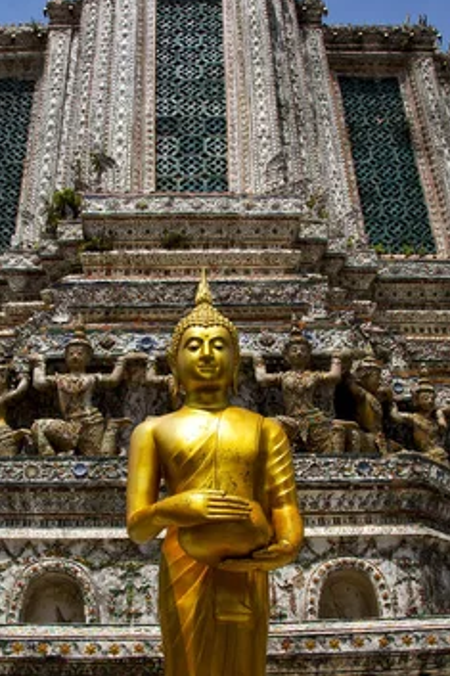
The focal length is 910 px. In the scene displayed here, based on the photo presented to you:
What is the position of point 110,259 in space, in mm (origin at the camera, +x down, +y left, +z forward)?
(-1444, 2121, 16719)

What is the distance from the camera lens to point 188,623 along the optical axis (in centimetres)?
448

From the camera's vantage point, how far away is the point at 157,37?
74.7 feet

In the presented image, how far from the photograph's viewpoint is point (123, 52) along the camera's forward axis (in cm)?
2180

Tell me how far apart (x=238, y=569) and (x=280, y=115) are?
57.9 ft

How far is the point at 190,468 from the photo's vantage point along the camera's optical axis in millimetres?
4845

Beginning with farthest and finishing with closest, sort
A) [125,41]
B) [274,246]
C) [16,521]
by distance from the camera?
[125,41], [274,246], [16,521]

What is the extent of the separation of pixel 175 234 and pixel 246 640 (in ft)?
43.7

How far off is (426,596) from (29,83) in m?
20.4

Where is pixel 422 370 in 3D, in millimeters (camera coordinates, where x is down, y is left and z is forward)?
(551, -3300, 15311)

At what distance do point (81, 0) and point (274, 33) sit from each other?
19.8 ft

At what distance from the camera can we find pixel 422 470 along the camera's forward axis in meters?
10.7

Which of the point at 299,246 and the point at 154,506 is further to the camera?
the point at 299,246

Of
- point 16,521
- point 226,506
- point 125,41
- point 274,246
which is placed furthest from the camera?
point 125,41

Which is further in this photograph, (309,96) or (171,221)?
(309,96)

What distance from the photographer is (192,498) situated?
442cm

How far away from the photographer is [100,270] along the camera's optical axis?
16672mm

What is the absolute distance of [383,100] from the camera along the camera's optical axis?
26.2 m

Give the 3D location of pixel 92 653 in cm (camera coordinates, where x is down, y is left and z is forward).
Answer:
(222, 93, 624)

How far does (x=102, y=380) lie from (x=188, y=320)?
7384 millimetres

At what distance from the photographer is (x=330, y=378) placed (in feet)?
40.8

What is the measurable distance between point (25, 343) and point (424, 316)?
8614 mm

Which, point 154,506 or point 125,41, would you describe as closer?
point 154,506
